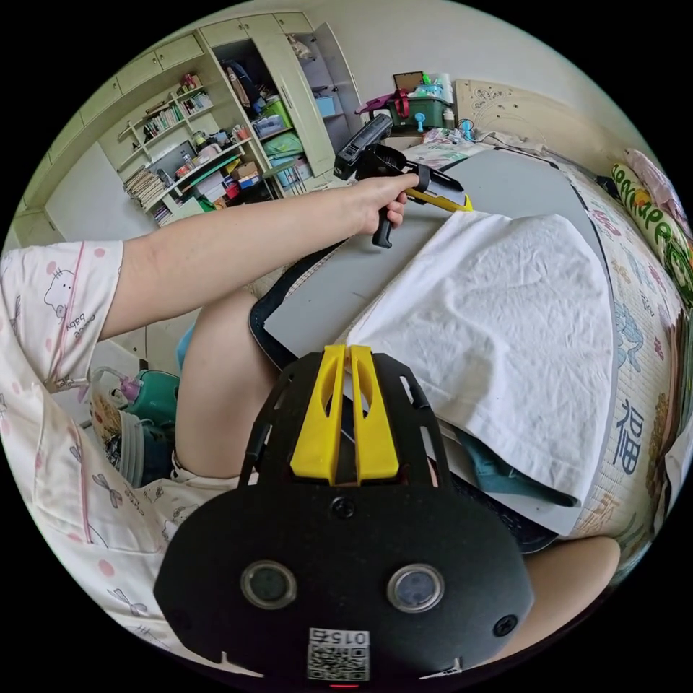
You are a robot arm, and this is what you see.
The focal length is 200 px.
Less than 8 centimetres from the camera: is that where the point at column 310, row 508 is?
yes
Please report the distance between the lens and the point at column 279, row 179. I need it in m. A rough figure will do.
2.25 metres
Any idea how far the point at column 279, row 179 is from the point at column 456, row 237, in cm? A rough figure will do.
330 centimetres
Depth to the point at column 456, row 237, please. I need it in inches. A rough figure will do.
11 inches
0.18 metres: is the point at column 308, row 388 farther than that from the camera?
no
